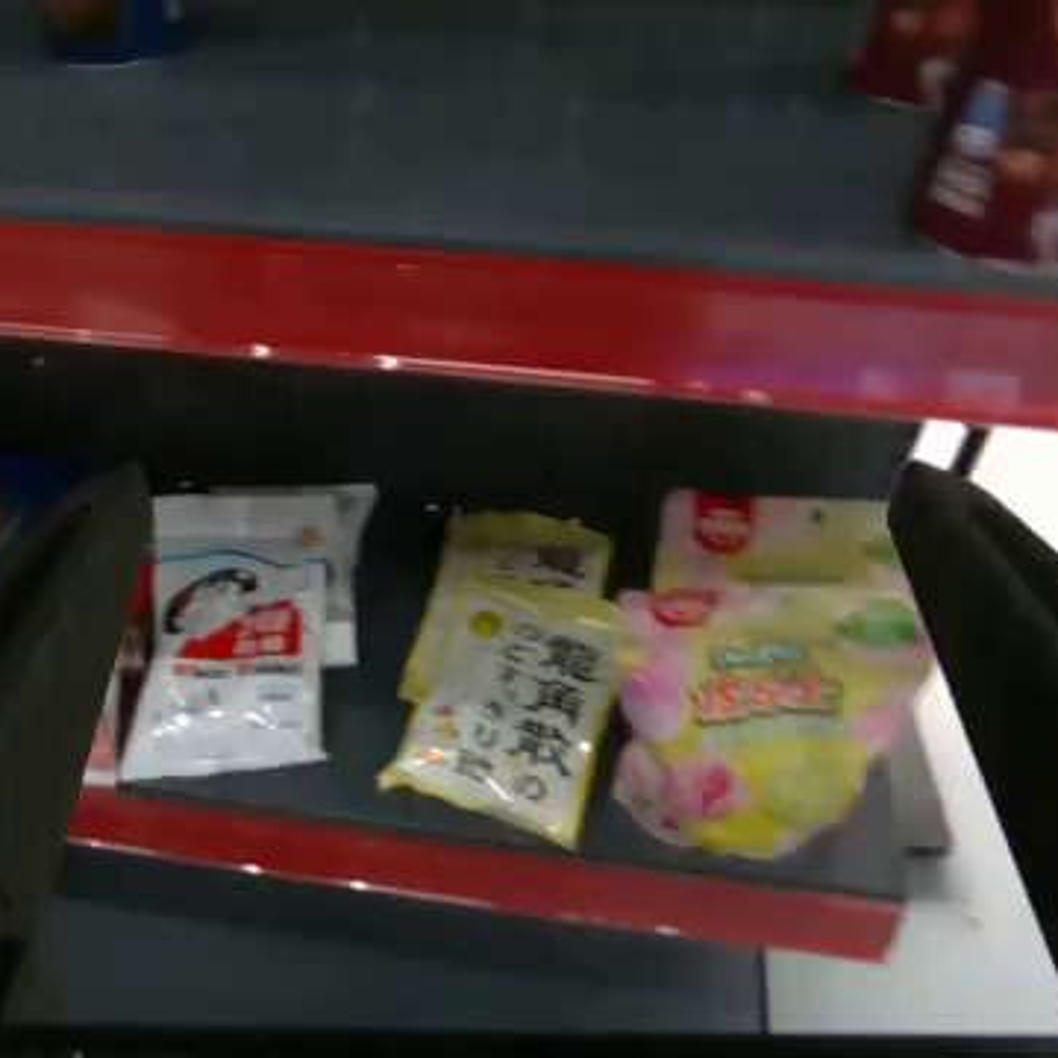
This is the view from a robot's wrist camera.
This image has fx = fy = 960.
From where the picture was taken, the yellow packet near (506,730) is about 0.649 meters away.
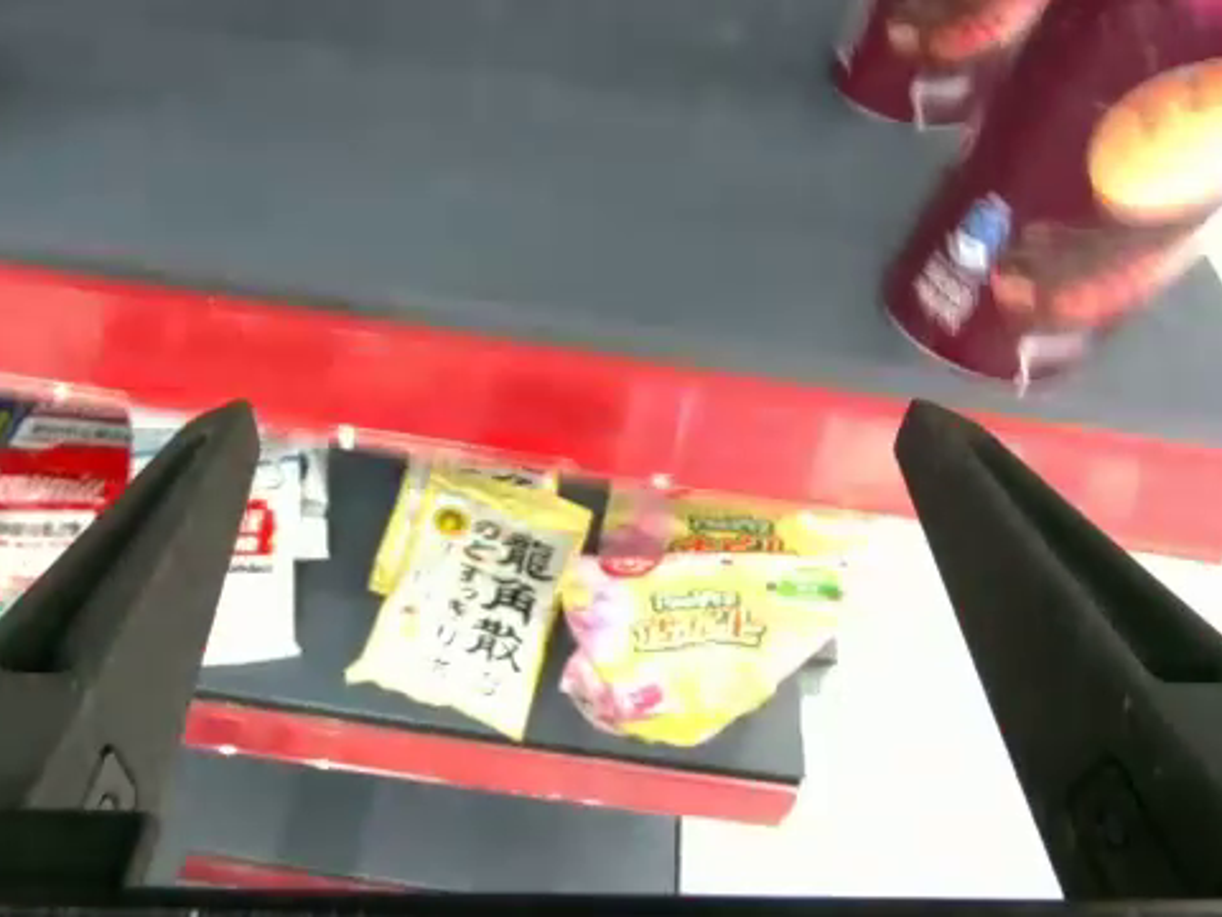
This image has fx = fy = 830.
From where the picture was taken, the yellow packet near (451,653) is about 0.602 meters away.
